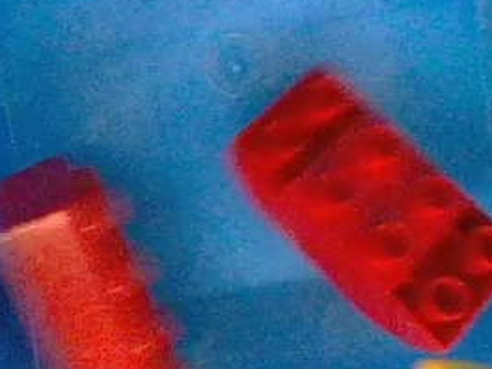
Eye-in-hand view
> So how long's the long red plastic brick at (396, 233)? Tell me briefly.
Somewhere around 6.2 cm.
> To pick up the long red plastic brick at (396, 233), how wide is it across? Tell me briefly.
It measures about 3.3 cm.
